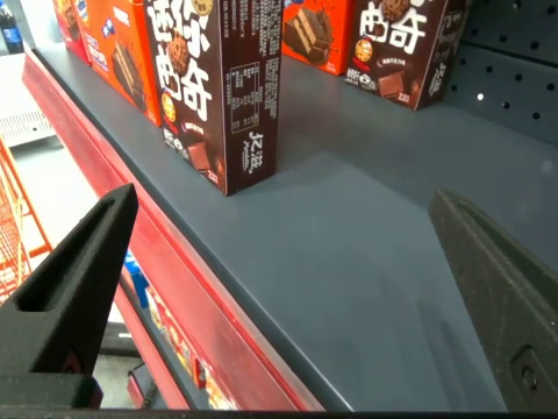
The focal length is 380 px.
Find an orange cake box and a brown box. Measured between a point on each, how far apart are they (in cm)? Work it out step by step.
Orange cake box: at (112, 18), depth ≈ 33.4 cm
Brown box: at (406, 30), depth ≈ 36.1 cm
Offset across the image ≈ 26.9 cm
Depth offset = 36.1 - 33.4 = 2.7 cm
Straight-line distance = √(offset across the image² + depth offset²) = √(26.9² + 2.7²) = 27.0 cm
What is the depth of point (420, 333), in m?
0.203
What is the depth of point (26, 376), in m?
0.060
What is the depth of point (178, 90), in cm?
27.2
